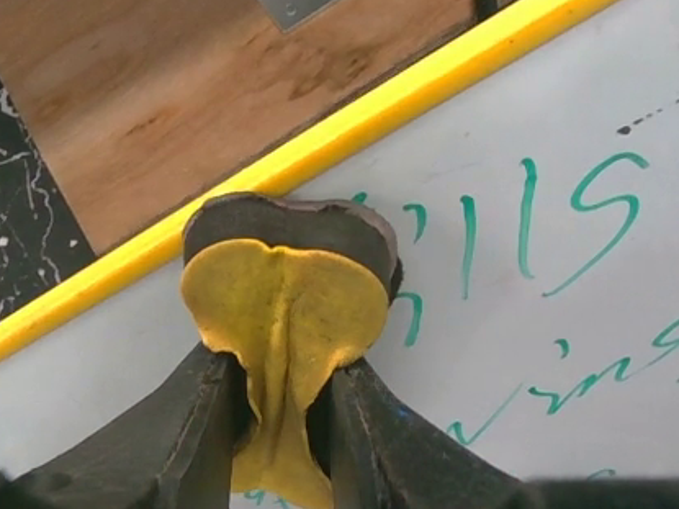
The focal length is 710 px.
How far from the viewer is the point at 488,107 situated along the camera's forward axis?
0.12 metres

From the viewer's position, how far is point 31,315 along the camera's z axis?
14.3 cm

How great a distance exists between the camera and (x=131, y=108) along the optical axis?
1.456 ft

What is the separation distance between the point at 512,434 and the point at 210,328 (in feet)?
0.33

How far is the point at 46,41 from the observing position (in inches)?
18.37

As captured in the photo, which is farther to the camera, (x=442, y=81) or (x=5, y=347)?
(x=5, y=347)

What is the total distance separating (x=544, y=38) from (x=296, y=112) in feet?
1.09

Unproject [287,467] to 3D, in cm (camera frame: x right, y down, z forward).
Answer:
(-1.0, 4.0, 13.3)

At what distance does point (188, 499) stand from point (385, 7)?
41.0cm

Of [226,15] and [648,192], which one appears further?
[226,15]

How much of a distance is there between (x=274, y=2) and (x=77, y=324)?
35.6 cm

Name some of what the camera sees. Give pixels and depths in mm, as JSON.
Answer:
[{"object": "matt wood-grain board", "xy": [133, 66], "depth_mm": 452}]

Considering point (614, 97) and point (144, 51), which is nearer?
point (614, 97)

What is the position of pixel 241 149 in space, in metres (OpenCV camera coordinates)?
(-0.060, -0.063, 0.429)

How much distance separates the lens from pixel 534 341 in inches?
6.33

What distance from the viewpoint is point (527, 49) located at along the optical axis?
109mm

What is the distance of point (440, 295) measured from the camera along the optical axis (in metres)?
0.14

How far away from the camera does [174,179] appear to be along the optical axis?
42.8 cm
